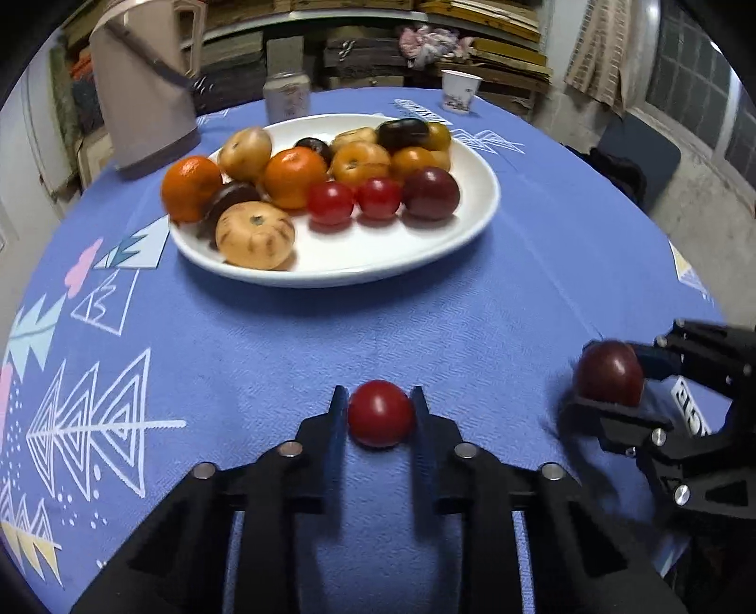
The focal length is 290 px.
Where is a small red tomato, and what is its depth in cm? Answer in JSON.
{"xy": [381, 418], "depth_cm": 10.6}
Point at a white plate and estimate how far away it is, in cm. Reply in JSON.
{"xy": [473, 227], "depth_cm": 15.1}
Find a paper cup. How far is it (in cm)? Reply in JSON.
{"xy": [459, 90], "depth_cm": 38.4}
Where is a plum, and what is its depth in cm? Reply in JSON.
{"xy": [610, 378], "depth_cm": 9.2}
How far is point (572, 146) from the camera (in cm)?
114.4
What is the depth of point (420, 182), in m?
0.169
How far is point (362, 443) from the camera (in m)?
0.118
